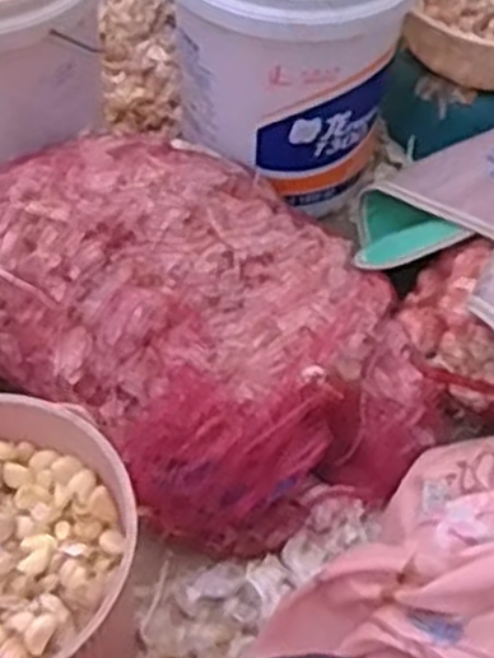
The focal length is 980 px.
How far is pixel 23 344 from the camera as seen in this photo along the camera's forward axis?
40.61 inches

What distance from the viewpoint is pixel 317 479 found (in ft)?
3.511

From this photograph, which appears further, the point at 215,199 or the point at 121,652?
the point at 215,199

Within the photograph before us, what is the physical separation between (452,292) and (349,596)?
0.377 meters

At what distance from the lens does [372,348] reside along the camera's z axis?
107.8cm

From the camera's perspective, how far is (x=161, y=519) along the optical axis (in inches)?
37.80

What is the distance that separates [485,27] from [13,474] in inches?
38.65

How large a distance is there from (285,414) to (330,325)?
5.50 inches

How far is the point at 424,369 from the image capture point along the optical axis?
3.592ft

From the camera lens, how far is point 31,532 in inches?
32.21

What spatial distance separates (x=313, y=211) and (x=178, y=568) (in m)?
0.526

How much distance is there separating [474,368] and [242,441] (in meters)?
0.263

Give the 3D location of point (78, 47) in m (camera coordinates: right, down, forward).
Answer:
(-0.189, -0.316, 1.093)

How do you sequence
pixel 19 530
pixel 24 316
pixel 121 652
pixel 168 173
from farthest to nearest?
pixel 168 173 → pixel 24 316 → pixel 121 652 → pixel 19 530

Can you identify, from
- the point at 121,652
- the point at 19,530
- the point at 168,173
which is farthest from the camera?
the point at 168,173

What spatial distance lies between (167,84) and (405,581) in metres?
0.842

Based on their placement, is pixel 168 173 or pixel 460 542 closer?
pixel 460 542

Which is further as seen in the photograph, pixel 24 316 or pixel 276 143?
pixel 276 143

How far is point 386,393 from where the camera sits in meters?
1.077

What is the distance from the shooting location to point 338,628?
87.4cm

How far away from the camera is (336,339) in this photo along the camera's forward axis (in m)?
1.054

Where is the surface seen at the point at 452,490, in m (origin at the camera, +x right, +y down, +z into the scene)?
(0.188, 0.148, 0.896)

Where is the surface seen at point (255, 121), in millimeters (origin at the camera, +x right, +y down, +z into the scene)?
(10, -251, 1176)
